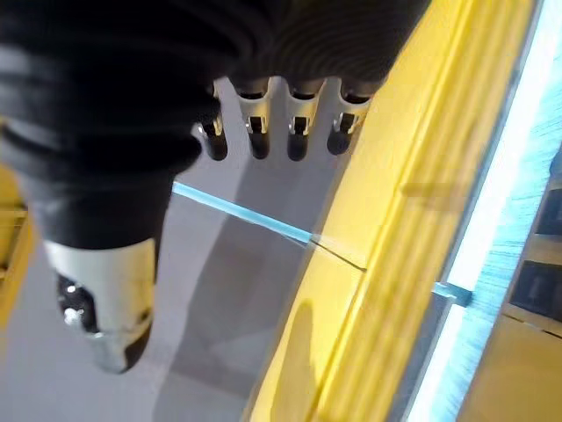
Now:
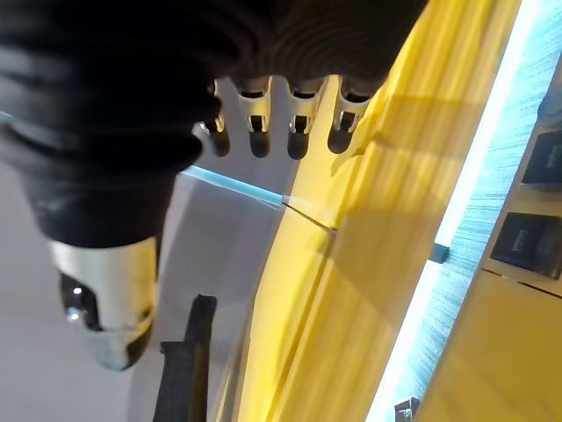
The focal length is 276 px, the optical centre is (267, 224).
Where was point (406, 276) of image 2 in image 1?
[420, 309]
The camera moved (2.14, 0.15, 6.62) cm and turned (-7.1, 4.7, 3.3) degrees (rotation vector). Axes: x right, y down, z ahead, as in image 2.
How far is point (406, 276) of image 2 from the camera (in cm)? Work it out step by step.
Same point in image 1: (420, 309)
Lens distortion: small
Corrected for the turn = (420, 309) rotated by (7.1, -4.7, -3.3) degrees = (391, 263)
Disparity in x = 391 - 406 = -15 px
Pixels from centre = 391 - 267 = 124 px
Depth = (focal length * move right - pixels from centre * move ahead) / disparity = (276 * 2.14 - 124 * 6.62) / (-15) = (590.64 - 820.88) / (-15) = -230.24 / (-15) = 15.3 cm
